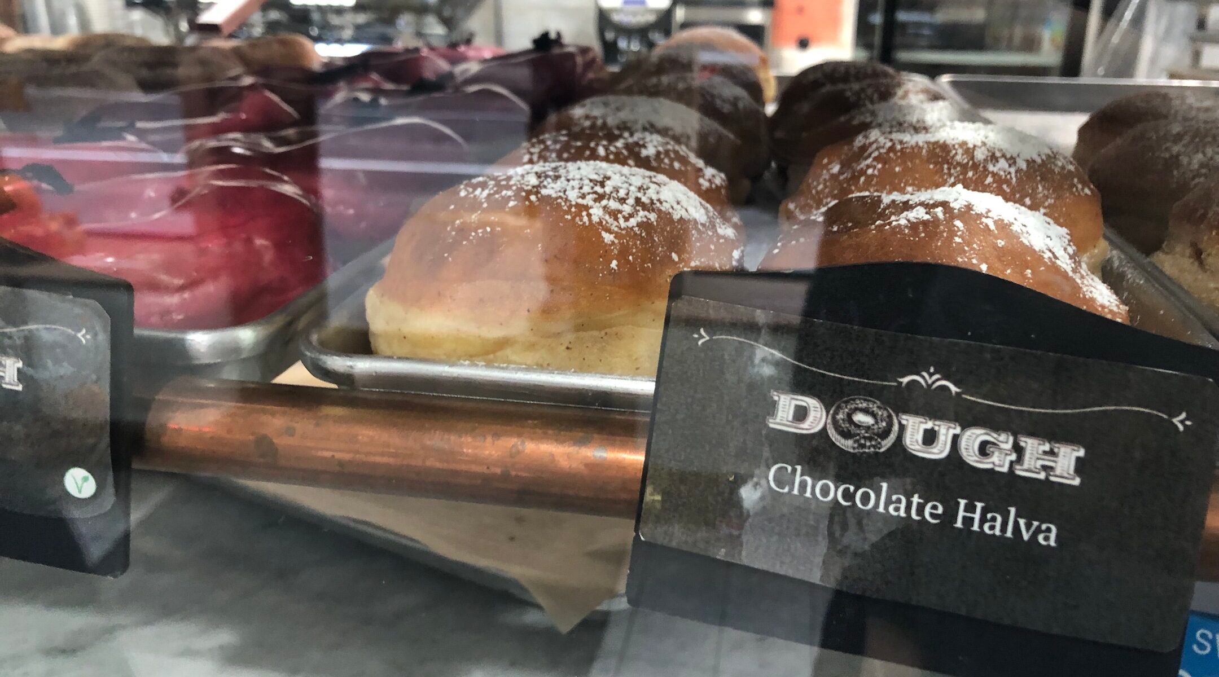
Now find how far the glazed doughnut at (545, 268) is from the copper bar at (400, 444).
roughly 79 mm
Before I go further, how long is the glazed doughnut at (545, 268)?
It's 100 mm long.
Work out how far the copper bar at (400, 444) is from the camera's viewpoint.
I'd say 210 mm.
